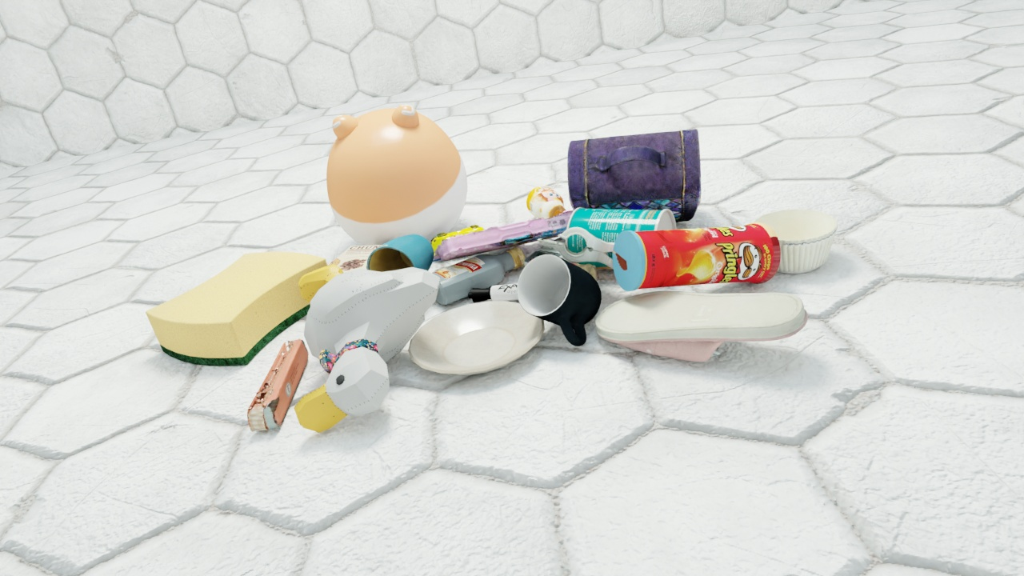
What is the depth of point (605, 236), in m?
1.09
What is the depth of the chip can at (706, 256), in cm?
100.2
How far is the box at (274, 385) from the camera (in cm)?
99.3
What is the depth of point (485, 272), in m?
1.17
